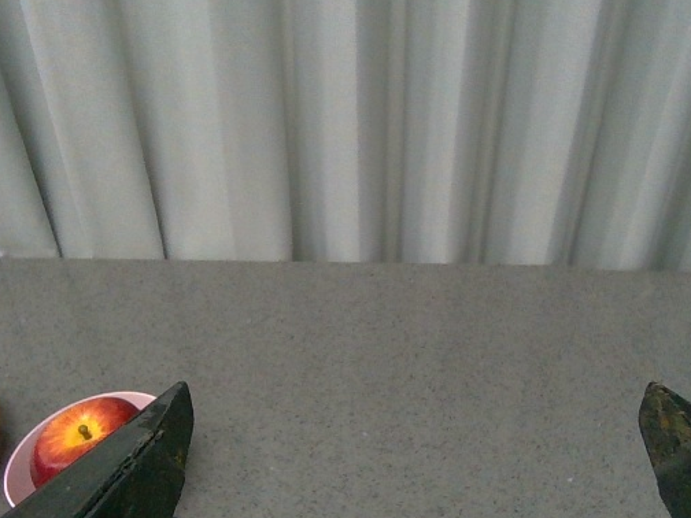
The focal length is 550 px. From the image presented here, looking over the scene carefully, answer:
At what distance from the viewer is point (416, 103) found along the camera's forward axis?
2.199ft

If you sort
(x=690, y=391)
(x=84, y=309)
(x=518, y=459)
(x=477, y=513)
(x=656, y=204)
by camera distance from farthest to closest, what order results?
1. (x=656, y=204)
2. (x=84, y=309)
3. (x=690, y=391)
4. (x=518, y=459)
5. (x=477, y=513)

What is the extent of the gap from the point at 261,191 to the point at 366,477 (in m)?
0.39

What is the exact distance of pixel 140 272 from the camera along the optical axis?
0.72m

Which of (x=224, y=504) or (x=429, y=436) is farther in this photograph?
(x=429, y=436)

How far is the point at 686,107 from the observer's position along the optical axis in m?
0.62

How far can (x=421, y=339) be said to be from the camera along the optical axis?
585 mm

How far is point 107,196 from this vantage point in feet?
2.30

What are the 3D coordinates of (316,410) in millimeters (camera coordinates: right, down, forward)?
(-27, 138, 495)

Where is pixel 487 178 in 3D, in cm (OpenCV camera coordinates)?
(18.8, -10.6, 72.1)

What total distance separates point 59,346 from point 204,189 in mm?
249

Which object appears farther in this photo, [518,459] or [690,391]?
[690,391]

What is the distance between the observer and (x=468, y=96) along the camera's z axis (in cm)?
64.3

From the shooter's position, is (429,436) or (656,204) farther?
(656,204)

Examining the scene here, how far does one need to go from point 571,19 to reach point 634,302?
33.5 cm

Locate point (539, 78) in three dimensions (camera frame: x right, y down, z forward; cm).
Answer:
(22.8, -21.1, 63.7)

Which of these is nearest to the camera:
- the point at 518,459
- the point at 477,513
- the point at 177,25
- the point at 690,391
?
the point at 477,513

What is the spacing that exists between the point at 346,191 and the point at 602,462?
16.61 inches

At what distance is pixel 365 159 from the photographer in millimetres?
681

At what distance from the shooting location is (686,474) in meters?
0.08

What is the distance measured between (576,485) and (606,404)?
0.350 ft

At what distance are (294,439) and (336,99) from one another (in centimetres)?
38.7

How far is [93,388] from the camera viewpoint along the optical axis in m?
0.53
